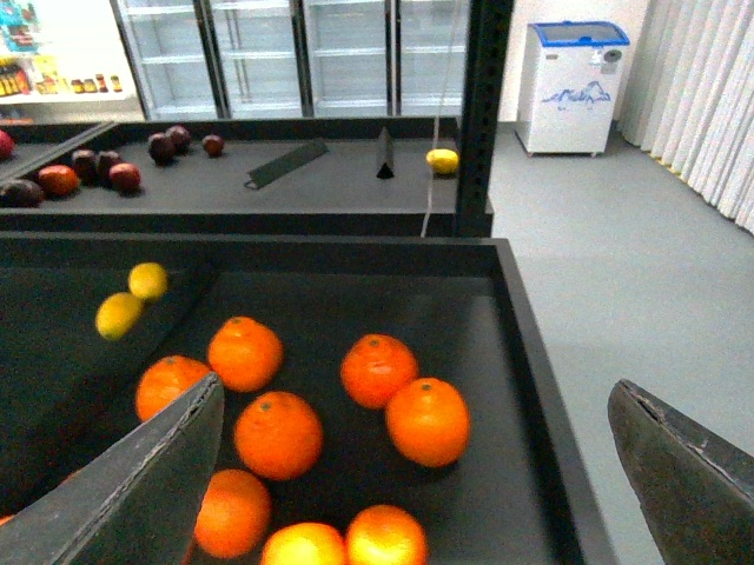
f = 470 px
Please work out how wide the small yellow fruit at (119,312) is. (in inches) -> 3.2 in.
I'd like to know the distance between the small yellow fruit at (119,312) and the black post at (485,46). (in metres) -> 0.718 m.
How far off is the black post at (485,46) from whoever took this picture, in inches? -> 28.5 in.
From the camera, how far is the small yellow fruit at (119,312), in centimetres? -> 75.3 cm.
